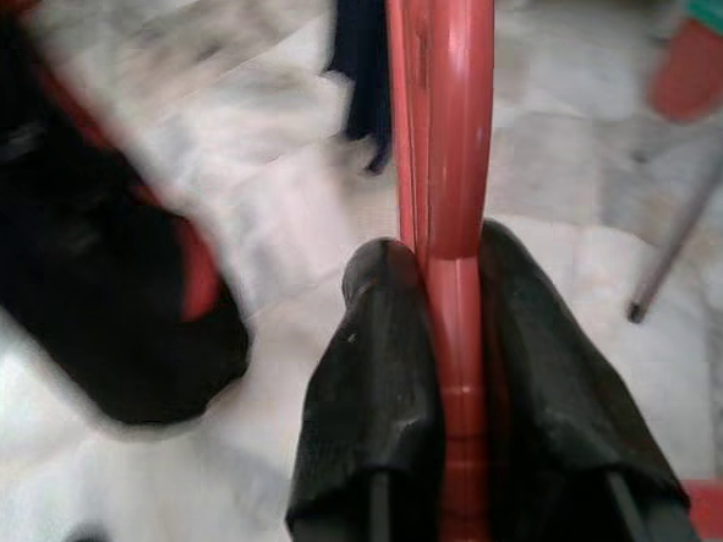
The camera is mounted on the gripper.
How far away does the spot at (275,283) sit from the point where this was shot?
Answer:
88.6cm, roughly.
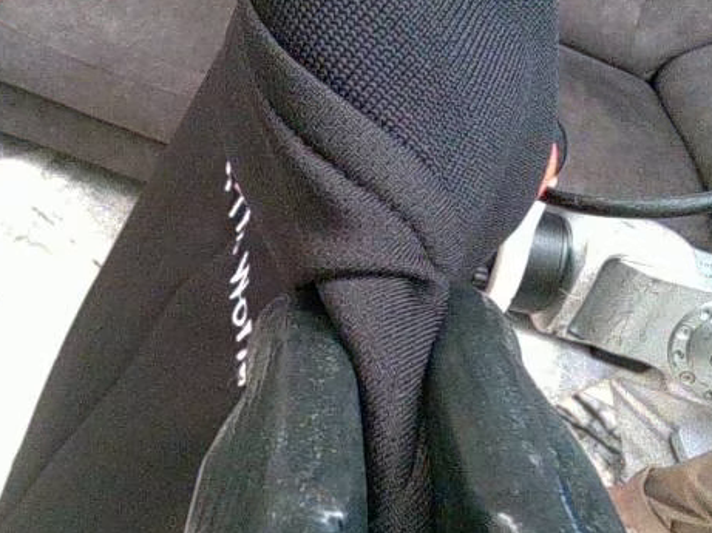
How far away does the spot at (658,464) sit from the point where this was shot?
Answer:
111.5cm, roughly.
